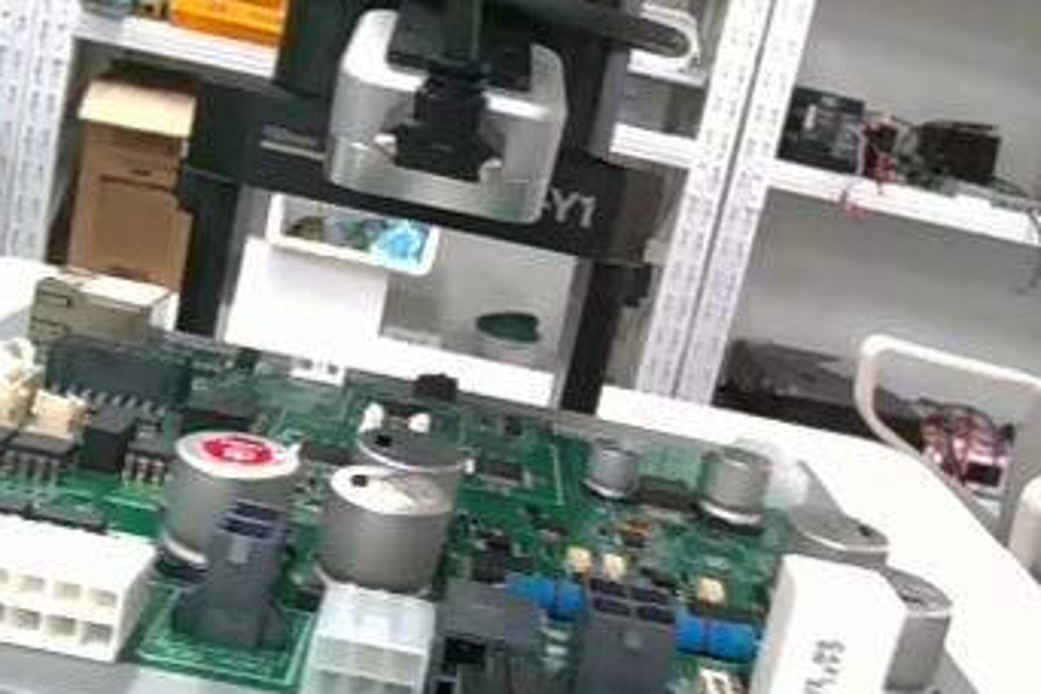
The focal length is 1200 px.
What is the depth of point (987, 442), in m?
2.72
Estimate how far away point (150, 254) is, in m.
2.46
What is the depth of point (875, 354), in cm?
157.5
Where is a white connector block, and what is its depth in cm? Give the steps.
Location: (363, 652)
Edges: (310, 640), (426, 664)
Size in the image = √((426 − 310)² + (664 − 640)²) = 118 px
Actual size ≈ 1.5 cm
Depth = focal length × actual size / size in the image = 1200 × 1.5 / 118 = 15.3 cm
